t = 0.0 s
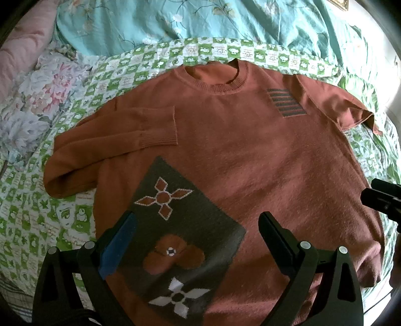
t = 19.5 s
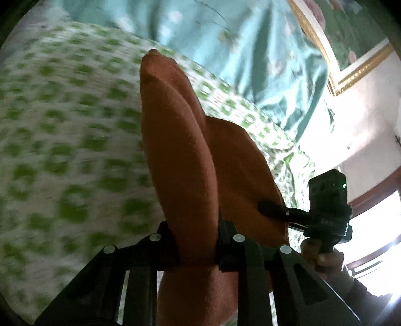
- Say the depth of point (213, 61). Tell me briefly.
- Looks like 30.9 cm.
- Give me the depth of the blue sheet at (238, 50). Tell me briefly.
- It's 28.1 cm away.
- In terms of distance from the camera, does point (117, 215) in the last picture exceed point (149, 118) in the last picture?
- Yes.
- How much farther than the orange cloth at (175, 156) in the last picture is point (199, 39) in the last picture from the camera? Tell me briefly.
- Around 15.9 cm, I think.
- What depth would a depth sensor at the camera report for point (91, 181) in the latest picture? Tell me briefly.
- Around 15.8 cm.
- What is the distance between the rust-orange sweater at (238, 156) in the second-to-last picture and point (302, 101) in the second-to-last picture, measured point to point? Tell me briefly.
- That's roughly 22.7 cm.
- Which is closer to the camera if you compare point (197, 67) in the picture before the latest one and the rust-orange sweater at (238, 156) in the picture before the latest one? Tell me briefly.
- I'd say the rust-orange sweater at (238, 156) in the picture before the latest one.
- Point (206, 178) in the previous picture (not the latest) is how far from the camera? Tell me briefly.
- It's 20.1 cm away.
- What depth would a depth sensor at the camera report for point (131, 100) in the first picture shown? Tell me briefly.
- 27.2 cm, roughly.
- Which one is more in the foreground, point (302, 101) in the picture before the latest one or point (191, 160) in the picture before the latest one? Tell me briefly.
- Point (191, 160) in the picture before the latest one is nearer the lens.
